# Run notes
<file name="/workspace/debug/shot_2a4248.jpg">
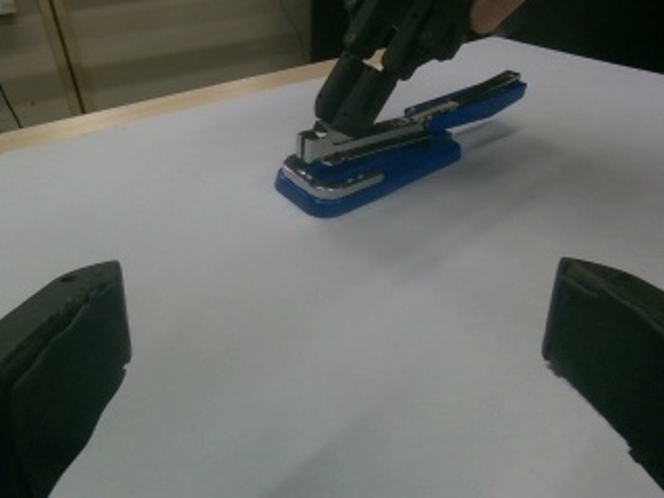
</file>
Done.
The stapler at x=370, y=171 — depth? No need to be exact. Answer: About 283 mm.
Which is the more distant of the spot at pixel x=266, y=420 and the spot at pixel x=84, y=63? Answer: the spot at pixel x=84, y=63
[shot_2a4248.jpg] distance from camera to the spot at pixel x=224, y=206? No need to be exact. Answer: That's 273 mm.
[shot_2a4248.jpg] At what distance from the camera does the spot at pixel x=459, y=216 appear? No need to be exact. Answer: Roughly 276 mm.
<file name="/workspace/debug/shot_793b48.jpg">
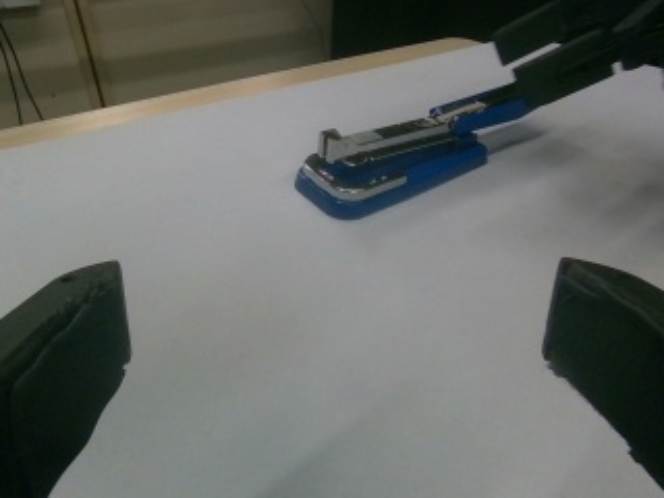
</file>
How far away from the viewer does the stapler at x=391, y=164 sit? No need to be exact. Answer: About 282 mm from the camera.
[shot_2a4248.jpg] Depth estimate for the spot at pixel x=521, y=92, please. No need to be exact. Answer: The camera is 364 mm from the spot at pixel x=521, y=92.
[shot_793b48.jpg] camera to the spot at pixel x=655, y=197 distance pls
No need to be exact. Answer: 298 mm.
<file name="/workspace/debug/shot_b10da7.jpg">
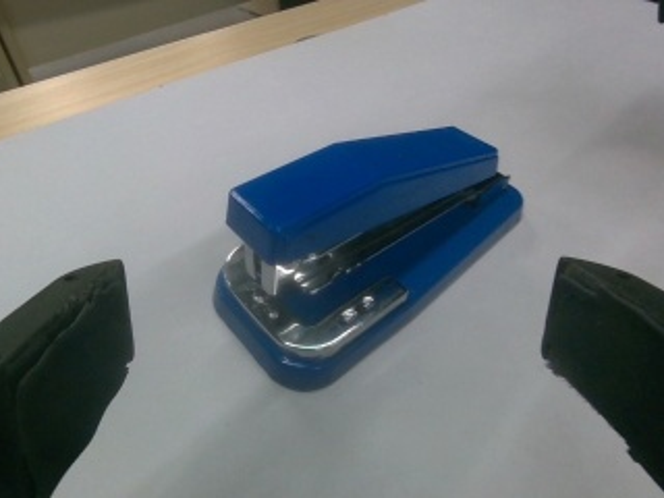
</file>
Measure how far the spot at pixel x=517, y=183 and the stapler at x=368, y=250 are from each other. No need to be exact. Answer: About 110 mm, straight-line.
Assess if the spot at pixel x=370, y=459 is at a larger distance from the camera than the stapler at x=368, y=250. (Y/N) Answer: N
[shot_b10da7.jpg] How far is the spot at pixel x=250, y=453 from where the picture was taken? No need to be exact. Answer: Estimated at 129 mm.
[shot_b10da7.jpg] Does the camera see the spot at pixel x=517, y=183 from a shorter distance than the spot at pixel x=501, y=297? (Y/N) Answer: N
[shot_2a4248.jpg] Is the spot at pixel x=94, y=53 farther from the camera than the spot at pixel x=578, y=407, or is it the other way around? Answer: The spot at pixel x=94, y=53 is the farther one.
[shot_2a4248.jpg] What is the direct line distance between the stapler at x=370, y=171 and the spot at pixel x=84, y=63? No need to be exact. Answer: About 1329 mm.
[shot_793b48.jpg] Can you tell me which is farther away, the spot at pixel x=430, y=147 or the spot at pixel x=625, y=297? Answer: I think the spot at pixel x=430, y=147.
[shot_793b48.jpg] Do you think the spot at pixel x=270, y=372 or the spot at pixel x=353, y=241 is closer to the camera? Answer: Closer: the spot at pixel x=270, y=372
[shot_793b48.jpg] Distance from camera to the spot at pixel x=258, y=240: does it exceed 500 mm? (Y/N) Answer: N
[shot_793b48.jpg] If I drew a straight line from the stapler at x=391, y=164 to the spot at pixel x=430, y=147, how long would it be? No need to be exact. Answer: Approximately 33 mm.
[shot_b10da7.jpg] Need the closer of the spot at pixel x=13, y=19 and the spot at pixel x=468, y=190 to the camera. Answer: I'd say the spot at pixel x=468, y=190.
